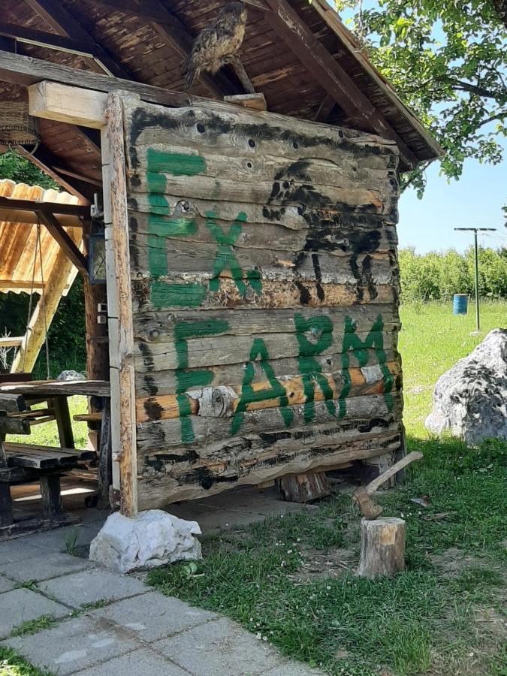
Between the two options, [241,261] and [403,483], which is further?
[403,483]

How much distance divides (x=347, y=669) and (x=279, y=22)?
4.62 meters

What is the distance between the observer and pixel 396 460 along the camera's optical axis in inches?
282

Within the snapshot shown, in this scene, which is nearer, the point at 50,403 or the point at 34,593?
the point at 34,593

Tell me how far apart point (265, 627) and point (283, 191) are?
3491 millimetres

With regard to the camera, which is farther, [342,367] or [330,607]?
[342,367]

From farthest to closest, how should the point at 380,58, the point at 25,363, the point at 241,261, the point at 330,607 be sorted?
the point at 380,58 → the point at 25,363 → the point at 241,261 → the point at 330,607

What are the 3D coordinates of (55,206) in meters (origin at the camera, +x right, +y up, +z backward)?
(-2.24, 1.49, -8.30)

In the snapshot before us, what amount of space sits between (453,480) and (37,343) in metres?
5.55

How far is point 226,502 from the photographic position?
264 inches

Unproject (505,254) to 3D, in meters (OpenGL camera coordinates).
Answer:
(9.58, 3.19, -28.03)

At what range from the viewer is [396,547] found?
447 centimetres

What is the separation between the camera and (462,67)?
1011cm

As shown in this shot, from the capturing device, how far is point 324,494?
6.61 m

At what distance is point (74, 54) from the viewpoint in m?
6.17

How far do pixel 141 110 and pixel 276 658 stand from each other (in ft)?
11.7

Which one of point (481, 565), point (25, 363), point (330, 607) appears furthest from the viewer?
point (25, 363)

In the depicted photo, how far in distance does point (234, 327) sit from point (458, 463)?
3.44 meters

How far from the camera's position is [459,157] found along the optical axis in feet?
33.1

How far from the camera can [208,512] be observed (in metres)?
6.30

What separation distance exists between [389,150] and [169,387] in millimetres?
3377

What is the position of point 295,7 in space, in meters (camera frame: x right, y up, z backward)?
(0.33, 2.61, -5.82)

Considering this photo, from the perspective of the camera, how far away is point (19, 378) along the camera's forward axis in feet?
26.5
